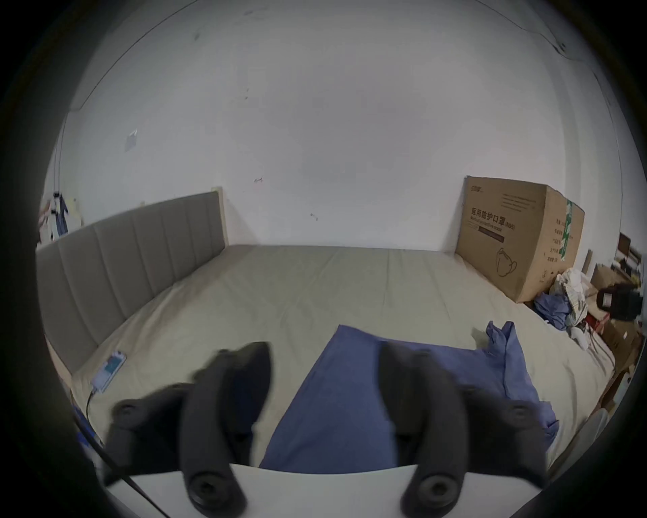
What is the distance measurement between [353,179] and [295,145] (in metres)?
0.379

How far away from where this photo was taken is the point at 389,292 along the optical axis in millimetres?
643

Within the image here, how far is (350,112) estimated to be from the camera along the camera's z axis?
2.740ft

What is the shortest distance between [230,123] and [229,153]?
20.1 cm

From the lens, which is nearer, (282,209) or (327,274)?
(327,274)

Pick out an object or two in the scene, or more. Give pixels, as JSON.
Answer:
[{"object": "phone", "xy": [109, 368]}]

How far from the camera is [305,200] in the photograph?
1053mm

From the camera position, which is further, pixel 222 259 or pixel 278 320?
pixel 222 259

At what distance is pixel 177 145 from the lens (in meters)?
0.931

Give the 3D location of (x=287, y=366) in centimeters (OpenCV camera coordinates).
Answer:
(-7.8, 23.1, 36.8)

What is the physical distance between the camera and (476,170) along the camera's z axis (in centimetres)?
86.1

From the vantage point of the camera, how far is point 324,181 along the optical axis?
1.004m

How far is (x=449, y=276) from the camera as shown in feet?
2.434

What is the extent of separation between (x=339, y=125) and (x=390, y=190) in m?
0.458

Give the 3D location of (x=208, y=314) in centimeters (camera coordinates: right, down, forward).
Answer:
(-36.2, 17.0, 51.3)

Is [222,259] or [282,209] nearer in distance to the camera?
[222,259]

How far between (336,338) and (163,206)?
83.8 centimetres

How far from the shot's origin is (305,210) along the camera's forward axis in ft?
3.525
